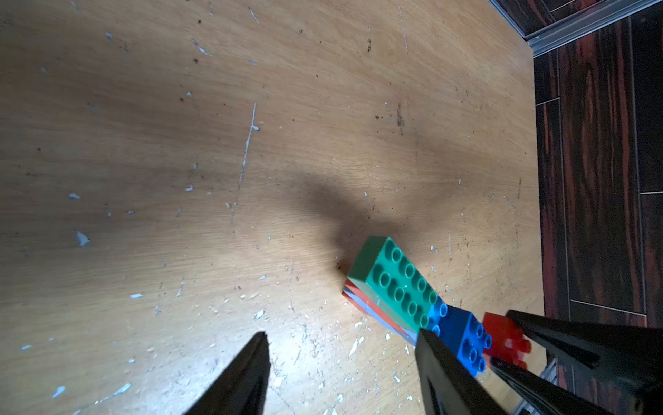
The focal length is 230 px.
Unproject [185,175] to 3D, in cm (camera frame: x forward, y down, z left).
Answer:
(14.8, -2.0, 9.8)

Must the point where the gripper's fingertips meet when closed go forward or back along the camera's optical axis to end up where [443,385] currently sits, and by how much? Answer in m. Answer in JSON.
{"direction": "back", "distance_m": 0.023}

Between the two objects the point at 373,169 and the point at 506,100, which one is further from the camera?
the point at 506,100

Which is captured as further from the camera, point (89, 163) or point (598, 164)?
point (598, 164)

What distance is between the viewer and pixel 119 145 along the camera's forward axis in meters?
0.130

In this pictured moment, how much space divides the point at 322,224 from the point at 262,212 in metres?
0.053

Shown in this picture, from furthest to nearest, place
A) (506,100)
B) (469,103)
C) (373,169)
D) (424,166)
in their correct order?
1. (506,100)
2. (469,103)
3. (424,166)
4. (373,169)

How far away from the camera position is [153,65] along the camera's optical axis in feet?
0.458

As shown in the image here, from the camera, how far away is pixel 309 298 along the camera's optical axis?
0.647 feet

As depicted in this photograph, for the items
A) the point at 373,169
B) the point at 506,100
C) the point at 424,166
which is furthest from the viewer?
the point at 506,100

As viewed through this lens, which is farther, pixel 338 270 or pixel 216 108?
pixel 338 270

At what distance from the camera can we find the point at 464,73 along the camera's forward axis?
0.368 meters

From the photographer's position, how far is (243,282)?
16.7 cm

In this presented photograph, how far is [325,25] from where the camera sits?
8.36 inches

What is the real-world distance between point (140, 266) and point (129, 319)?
0.028 m

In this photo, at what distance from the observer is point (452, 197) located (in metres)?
0.334

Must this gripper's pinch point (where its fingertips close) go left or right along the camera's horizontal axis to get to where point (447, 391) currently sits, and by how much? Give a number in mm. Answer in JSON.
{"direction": "right", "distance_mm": 33}

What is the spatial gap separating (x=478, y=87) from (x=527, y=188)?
269 millimetres

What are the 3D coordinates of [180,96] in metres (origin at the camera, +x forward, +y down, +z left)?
(0.147, -0.068, 0.100)

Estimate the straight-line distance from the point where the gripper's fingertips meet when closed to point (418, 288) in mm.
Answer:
79

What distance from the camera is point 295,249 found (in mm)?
190

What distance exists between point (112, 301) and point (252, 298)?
77 millimetres

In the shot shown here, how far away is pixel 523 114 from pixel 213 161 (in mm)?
646

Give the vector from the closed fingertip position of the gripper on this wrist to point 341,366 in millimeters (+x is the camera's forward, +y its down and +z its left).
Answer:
(120, 86, -2)

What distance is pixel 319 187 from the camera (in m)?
0.205

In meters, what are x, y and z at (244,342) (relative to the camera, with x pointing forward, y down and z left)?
(0.167, 0.089, 0.068)

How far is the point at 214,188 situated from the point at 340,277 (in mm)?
127
